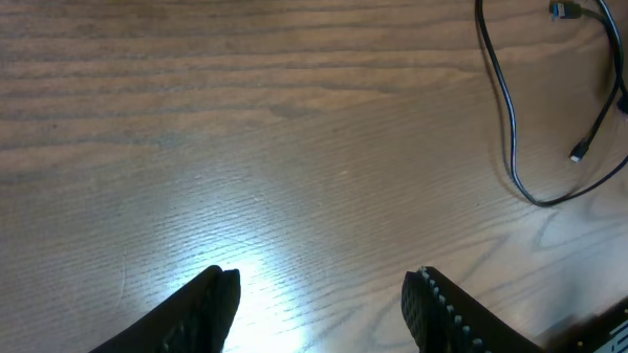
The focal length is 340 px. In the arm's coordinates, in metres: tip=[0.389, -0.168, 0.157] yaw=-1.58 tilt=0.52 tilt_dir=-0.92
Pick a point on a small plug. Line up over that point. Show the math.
Small plug: pixel (565, 8)
Spot straight below the gripper: (225, 181)
Gap right in the image ≈ 0.345 m
Gap up in the image ≈ 0.161 m
Image right, in the arm's axes = (cos(yaw), sin(yaw)) = (cos(-1.58), sin(-1.58)) = (-0.009, -1.000)
Image up, in the arm's axes = (-sin(yaw), cos(yaw)) = (1.000, -0.009)
Move = gap right × image right + gap up × image up = 0.345 × (-0.009, -1.000) + 0.161 × (1.000, -0.009) = (0.158, -0.346) m
New position = tip + move = (0.389, -0.168) + (0.158, -0.346) = (0.547, -0.514) m
Distance to move = √(0.158² + (-0.346)²) = 0.380 m
Lined up to begin with (within 0.02 m)? 0.380 ≥ 0.02, so no
